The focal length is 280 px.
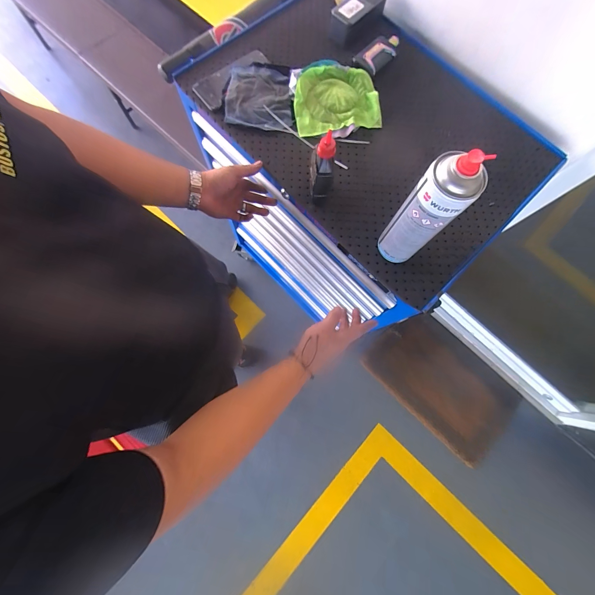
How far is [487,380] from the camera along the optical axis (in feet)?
4.453

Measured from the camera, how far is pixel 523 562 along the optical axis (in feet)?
3.916

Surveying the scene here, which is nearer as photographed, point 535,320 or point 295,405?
point 295,405

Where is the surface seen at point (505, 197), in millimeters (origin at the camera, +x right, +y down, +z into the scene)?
(397, -192, 531)

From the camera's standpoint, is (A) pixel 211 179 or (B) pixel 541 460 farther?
(B) pixel 541 460

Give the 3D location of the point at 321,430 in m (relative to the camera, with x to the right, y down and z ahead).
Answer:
(0.113, 0.636, 1.328)

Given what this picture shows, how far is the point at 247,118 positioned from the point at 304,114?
0.377 ft

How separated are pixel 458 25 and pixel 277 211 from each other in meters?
0.555

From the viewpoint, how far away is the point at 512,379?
1.343 m

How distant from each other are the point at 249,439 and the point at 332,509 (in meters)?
1.185

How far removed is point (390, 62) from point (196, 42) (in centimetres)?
44.8

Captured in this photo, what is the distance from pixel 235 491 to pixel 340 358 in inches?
30.18

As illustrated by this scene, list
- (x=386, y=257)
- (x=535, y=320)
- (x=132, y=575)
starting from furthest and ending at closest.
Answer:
(x=535, y=320) → (x=132, y=575) → (x=386, y=257)

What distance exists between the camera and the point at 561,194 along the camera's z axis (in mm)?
653

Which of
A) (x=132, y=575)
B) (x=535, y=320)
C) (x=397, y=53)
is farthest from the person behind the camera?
(x=535, y=320)

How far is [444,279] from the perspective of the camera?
491 mm

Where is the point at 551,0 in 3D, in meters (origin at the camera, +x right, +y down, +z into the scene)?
(0.436, -0.509, 0.477)

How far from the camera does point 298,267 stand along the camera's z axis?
0.891 metres

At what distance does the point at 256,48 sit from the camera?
0.602m

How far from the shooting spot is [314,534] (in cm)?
125.2

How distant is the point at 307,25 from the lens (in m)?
0.675

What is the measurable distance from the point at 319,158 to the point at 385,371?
1.199 meters

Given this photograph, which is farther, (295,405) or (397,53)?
(295,405)
